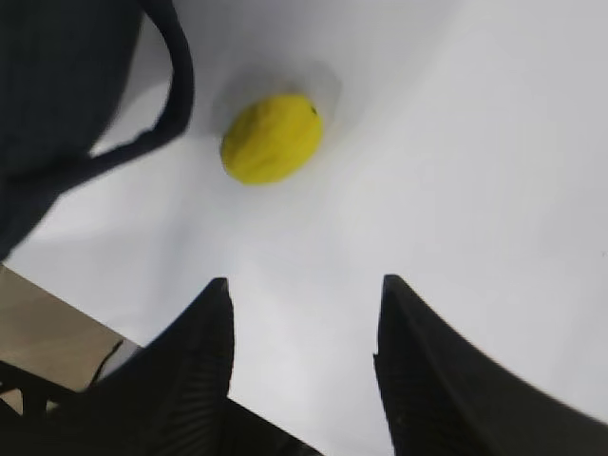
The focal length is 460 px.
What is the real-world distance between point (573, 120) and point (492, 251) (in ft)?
0.35

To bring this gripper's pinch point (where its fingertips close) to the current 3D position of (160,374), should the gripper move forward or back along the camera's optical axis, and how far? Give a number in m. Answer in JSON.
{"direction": "back", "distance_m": 0.046}

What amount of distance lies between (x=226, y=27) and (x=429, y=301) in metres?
0.24

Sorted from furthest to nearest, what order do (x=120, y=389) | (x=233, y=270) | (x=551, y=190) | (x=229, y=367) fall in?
(x=233, y=270)
(x=551, y=190)
(x=229, y=367)
(x=120, y=389)

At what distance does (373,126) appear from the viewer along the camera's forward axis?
363 mm

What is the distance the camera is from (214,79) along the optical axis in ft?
1.08

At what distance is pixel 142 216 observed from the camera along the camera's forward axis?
1.391ft

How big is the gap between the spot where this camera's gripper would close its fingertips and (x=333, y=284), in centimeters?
25.3

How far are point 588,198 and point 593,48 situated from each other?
102 mm

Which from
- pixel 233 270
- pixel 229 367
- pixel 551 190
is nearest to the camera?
pixel 229 367

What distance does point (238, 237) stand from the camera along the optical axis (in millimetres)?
396

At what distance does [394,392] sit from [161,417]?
5.4 cm

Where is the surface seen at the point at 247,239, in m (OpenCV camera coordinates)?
(-0.050, 0.025, 0.393)

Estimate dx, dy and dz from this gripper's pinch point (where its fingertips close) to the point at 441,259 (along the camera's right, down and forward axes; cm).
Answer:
(10.1, 1.1, 22.6)

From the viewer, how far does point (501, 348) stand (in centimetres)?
33.5

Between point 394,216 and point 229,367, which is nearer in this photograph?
point 229,367

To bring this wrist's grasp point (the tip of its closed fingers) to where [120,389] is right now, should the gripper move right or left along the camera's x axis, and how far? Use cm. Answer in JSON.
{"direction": "left", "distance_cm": 2.7}

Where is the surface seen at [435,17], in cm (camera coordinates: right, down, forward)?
(9.6, -14.4, 35.0)

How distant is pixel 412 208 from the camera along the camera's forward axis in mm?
353

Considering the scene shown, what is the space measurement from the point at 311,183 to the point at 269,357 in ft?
0.49

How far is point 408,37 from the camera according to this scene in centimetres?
35.6

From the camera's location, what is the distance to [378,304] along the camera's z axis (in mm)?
360

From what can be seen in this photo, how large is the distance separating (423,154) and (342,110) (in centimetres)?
7.2

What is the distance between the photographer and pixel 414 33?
1.163 ft

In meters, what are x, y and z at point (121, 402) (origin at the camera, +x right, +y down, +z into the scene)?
(-0.027, 0.028, 0.068)

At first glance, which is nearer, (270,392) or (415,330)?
(415,330)

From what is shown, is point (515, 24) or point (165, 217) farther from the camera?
point (165, 217)
